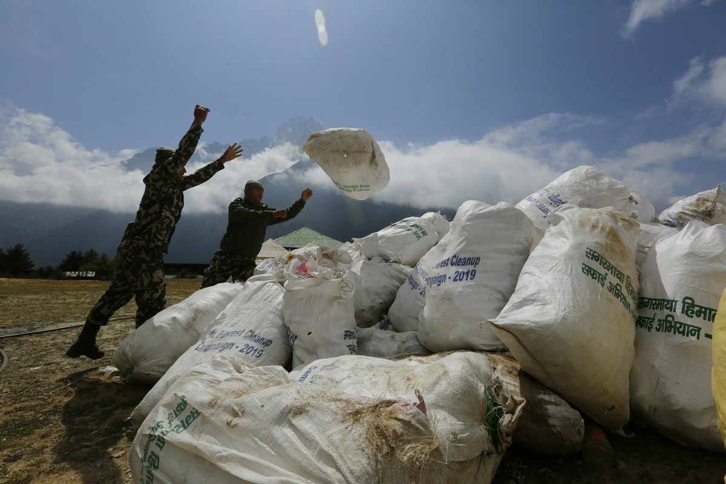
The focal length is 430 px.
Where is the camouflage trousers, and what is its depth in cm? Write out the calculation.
Pixel: (131, 287)
Edges: (92, 323), (163, 263)
Apparent size = sqrt((163 - 92)**2 + (323 - 263)**2) = 93 px
Real size ~ 64.1 cm
Distance = focal length * real size / apparent size = 430 * 64.1 / 93 = 296.4 cm
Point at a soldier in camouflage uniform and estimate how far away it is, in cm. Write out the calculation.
Pixel: (150, 237)
Edges: (91, 357), (207, 109)
Apparent size = sqrt((207 - 91)**2 + (357 - 109)**2) = 274 px
Real size ~ 191.4 cm
Distance = focal length * real size / apparent size = 430 * 191.4 / 274 = 300.4 cm
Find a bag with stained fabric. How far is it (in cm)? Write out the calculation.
Pixel: (578, 311)
Edges: (580, 209), (580, 411)
Apparent size = 411 - 209 = 202 px
Real size ~ 80.6 cm
Distance = focal length * real size / apparent size = 430 * 80.6 / 202 = 171.6 cm
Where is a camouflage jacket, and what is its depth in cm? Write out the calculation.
Pixel: (164, 199)
Edges: (134, 255), (202, 130)
Apparent size = sqrt((202 - 134)**2 + (255 - 130)**2) = 142 px
Real size ~ 100.2 cm
Distance = focal length * real size / apparent size = 430 * 100.2 / 142 = 303.4 cm
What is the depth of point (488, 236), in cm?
218.1
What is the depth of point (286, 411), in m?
1.29
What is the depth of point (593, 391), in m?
1.64
